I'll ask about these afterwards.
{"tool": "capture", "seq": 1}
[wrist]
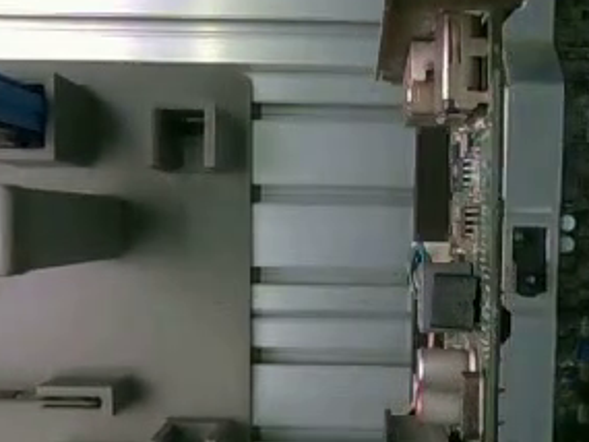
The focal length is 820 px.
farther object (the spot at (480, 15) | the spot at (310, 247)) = The spot at (310, 247).
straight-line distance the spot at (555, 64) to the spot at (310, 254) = 194 mm.
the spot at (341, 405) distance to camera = 400 mm.
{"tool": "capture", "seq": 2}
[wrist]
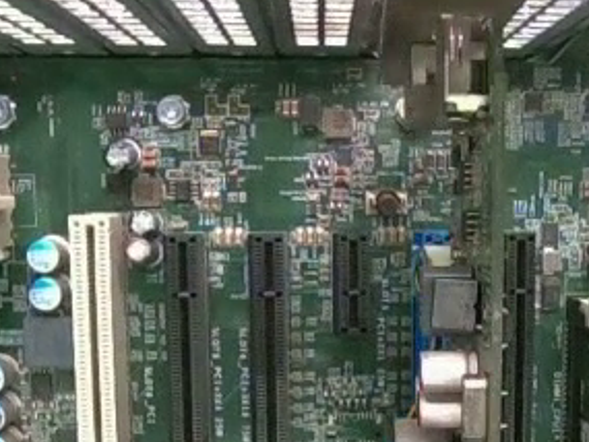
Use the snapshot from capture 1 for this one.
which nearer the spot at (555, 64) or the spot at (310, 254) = The spot at (555, 64).
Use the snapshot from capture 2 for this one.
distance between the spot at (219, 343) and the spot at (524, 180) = 87 mm.
